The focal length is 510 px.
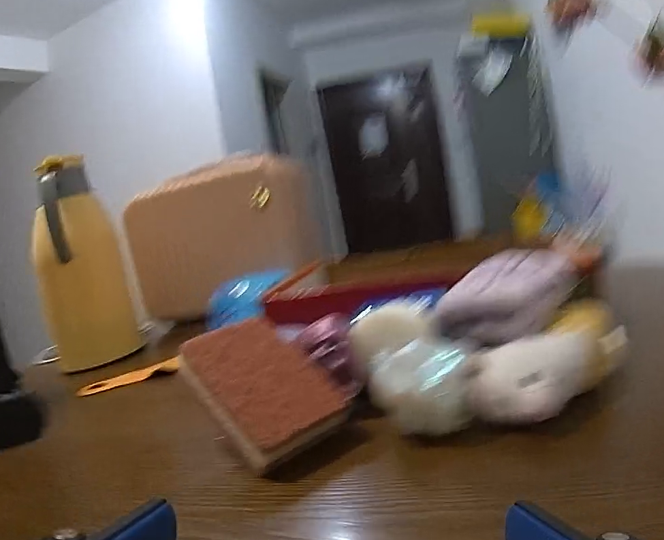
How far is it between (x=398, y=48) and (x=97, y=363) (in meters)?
4.745

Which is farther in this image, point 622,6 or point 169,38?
point 169,38

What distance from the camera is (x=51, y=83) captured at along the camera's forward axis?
319.8 centimetres

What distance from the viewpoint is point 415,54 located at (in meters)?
4.645

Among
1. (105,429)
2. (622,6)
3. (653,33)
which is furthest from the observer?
(622,6)

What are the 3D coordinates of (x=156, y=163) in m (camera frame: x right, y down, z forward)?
(-1.104, -0.722, 3.083)

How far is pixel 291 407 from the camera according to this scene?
0.298m

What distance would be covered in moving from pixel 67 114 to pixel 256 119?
1381mm

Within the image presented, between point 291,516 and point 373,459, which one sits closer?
point 291,516

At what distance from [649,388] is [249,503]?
280mm

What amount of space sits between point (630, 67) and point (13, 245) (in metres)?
4.086

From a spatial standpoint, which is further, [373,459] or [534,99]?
[534,99]

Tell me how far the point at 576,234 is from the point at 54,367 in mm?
2046

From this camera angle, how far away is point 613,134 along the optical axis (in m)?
1.756

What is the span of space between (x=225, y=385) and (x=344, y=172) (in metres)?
4.817

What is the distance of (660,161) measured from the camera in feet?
4.330

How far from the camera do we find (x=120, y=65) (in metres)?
3.047

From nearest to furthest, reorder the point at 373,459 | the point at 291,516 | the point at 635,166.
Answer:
the point at 291,516, the point at 373,459, the point at 635,166

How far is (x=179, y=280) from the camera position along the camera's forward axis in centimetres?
80.5

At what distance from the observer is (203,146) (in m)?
3.002

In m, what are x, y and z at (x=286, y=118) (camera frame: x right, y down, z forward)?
(-0.387, -1.320, 4.233)

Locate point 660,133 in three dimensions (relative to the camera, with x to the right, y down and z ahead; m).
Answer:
(0.973, -0.474, 1.271)

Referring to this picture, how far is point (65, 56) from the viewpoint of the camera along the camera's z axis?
313.9cm
